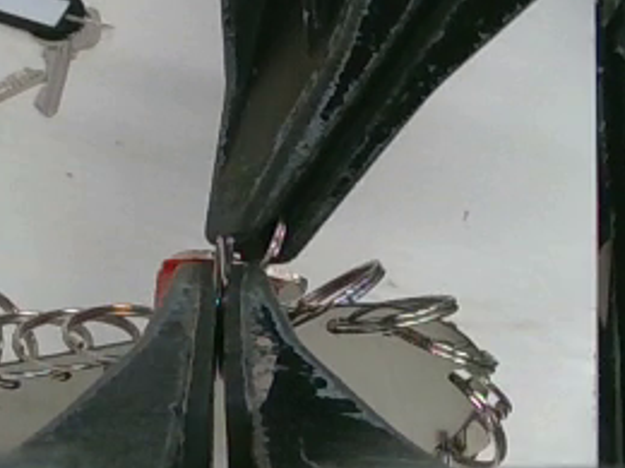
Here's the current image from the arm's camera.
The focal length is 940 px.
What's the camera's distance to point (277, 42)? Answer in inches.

6.1 inches

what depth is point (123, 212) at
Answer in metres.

0.291 metres

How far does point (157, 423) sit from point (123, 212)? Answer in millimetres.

212 millimetres

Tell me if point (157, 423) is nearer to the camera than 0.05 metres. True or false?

False

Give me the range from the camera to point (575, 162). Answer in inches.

13.2 inches

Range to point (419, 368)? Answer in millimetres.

162 millimetres

